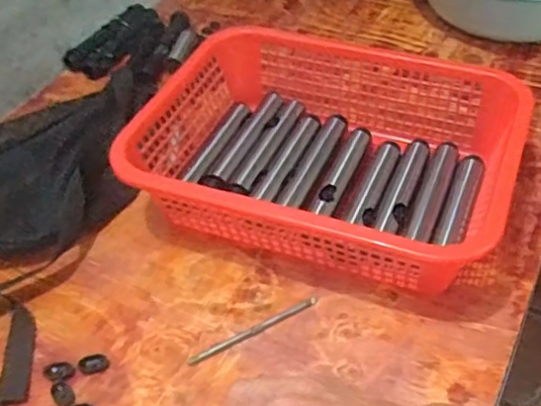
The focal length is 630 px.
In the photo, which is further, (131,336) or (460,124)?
(460,124)

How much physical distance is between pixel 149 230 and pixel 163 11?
40.3cm

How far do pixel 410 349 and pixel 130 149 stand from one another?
300 mm

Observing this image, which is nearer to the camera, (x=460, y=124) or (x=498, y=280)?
(x=498, y=280)

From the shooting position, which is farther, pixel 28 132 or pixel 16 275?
pixel 28 132

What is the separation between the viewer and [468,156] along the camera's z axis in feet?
2.00

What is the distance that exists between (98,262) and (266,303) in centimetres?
16.3

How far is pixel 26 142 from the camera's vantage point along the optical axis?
68.2cm

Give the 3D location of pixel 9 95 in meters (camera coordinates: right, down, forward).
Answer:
(-0.298, -0.123, 0.748)

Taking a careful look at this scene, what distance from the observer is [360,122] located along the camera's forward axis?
0.68m

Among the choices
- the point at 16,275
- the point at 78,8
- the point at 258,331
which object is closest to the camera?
the point at 258,331

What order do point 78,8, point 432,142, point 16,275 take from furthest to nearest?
point 78,8
point 432,142
point 16,275

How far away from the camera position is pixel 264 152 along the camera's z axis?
629 millimetres

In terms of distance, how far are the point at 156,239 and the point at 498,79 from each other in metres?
0.36

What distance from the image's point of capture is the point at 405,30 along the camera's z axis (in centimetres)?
82.2

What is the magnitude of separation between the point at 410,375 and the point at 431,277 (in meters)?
0.09

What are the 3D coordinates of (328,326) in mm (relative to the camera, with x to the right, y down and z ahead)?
(48, 102, 514)

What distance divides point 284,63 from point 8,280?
34.5 centimetres

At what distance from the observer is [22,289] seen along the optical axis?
0.56 m

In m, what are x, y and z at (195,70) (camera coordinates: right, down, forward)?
(-0.077, -0.136, 0.657)

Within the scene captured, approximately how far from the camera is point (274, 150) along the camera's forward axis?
0.63m

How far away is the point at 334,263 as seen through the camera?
54.3 cm

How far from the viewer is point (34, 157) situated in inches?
26.27
